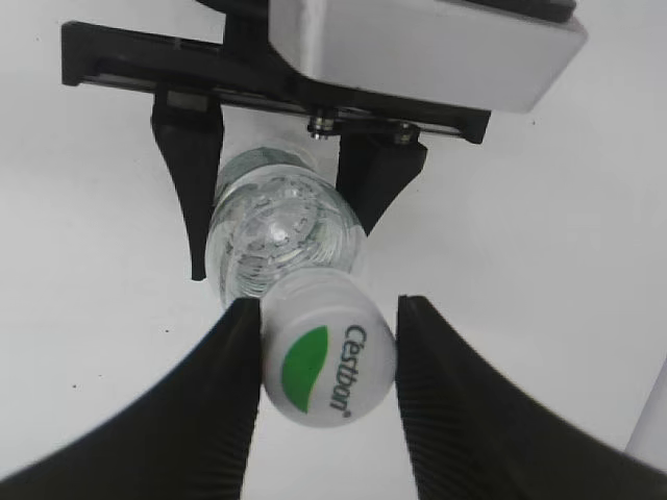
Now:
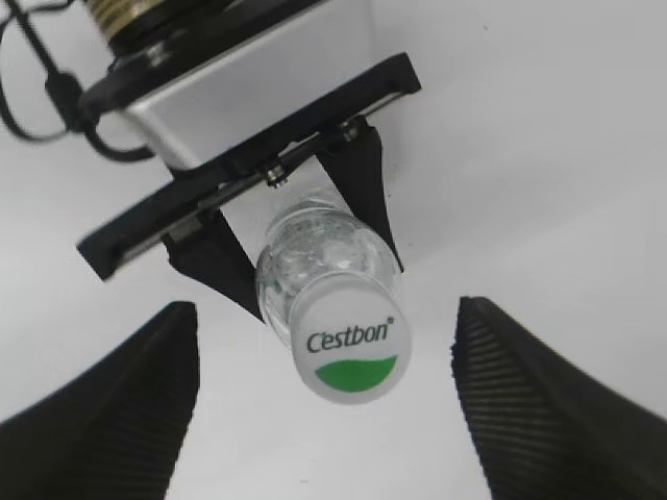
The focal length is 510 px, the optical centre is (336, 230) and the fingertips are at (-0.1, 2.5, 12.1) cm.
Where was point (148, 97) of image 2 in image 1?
out of view
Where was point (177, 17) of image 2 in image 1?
out of view
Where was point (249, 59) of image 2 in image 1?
[452, 22]
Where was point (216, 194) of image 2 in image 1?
[236, 92]
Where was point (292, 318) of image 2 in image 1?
[283, 296]
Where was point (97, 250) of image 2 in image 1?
[81, 49]
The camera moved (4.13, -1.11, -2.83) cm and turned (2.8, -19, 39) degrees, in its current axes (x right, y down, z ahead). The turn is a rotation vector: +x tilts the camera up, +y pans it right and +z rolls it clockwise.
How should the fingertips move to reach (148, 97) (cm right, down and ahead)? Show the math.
Same point in image 1: out of view, so can't triangulate
Estimated depth: about 12.9 cm
Right of the camera = (x - centre x) * depth / focal length = (148 - 336) * 12.9 / 510 = -4.8 cm
Down from the camera = (y - centre y) * depth / focal length = (97 - 230) * 12.9 / 510 = -3.4 cm
From the fingertips = (right, down, depth) - fingertips = (-4.8, -3.4, 12.9) - (-0.1, 2.5, 12.1) = (-4.7, -5.9, 0.8) cm
Would the fingertips close on that exact spot? no
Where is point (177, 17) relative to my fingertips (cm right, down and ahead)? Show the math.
Same point in image 1: out of view, so can't triangulate
Estimated depth: about 18.4 cm
Right of the camera = (x - centre x) * depth / focal length = (177 - 336) * 18.4 / 510 = -5.7 cm
Down from the camera = (y - centre y) * depth / focal length = (17 - 230) * 18.4 / 510 = -7.7 cm
From the fingertips = (right, down, depth) - fingertips = (-5.7, -7.7, 18.4) - (-0.1, 2.5, 12.1) = (-5.6, -10.2, 6.3) cm
Would the fingertips close on that exact spot? no
